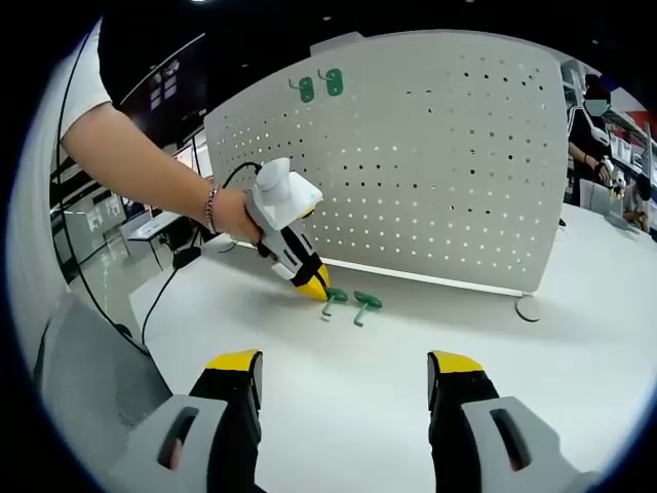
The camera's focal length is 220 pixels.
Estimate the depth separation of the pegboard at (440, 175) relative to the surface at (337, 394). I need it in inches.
around 2.3 in
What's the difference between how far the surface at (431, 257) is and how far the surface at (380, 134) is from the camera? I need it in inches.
around 2.1 in
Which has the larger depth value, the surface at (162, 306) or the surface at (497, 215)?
the surface at (162, 306)
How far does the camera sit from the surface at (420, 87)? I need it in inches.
around 7.9 in
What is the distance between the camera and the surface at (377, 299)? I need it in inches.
around 11.6 in
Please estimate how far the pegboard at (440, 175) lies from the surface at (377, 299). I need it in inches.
around 7.4 in
